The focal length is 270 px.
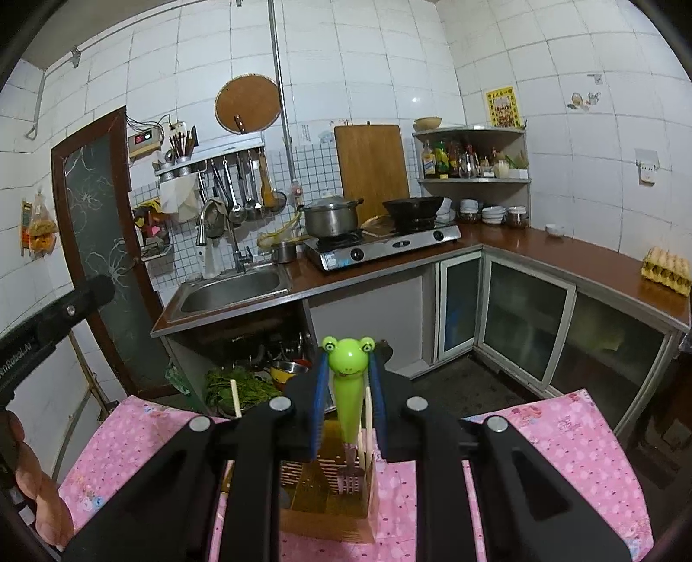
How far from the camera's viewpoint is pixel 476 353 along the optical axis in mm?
1421

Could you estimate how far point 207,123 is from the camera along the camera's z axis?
1081 mm

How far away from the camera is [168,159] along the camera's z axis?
100.9 centimetres

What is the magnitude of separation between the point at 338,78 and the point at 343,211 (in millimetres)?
912

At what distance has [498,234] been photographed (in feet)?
4.32

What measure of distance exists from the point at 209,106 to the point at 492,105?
1763 mm

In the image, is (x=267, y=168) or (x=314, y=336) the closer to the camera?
(x=314, y=336)

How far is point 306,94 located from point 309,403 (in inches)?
62.69

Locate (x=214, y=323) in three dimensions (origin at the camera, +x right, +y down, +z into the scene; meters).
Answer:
(-0.516, 0.152, 0.942)

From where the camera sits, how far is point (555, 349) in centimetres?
87.2

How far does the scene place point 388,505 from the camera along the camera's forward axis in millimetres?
257

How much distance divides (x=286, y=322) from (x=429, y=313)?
68.3 centimetres

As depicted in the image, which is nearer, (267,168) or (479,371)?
(267,168)

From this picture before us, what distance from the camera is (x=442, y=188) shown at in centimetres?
162.6

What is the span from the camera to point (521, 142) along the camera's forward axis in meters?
1.22

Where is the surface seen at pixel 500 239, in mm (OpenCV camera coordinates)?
(810, -237, 1226)

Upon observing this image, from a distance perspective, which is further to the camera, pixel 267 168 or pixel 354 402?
pixel 267 168

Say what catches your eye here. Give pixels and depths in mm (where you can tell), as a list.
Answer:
- pale chopstick (369, 417)
- sink (234, 290): 1086 mm
- green frog-handled fork (347, 402): 128 mm
- pink floral cloth (554, 432)
- egg tray (666, 270)
- slotted wooden utensil holder (312, 497)
